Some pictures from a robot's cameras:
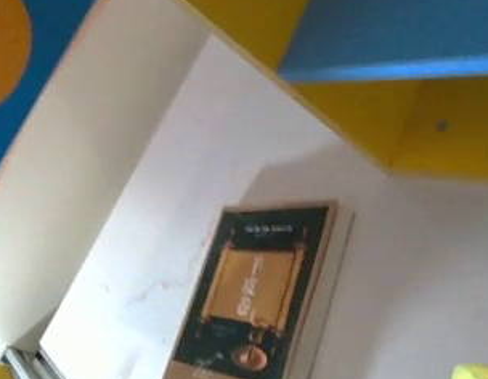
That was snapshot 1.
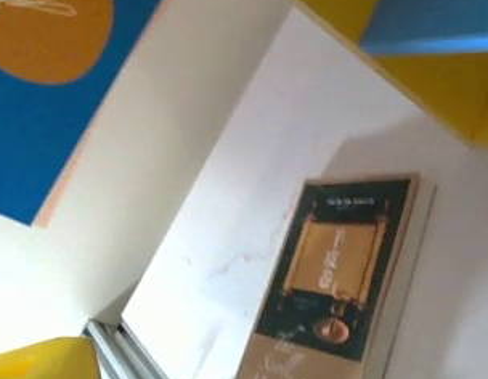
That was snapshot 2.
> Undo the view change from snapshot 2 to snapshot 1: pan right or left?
Left
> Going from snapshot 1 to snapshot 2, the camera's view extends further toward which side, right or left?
Left
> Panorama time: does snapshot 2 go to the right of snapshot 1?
No
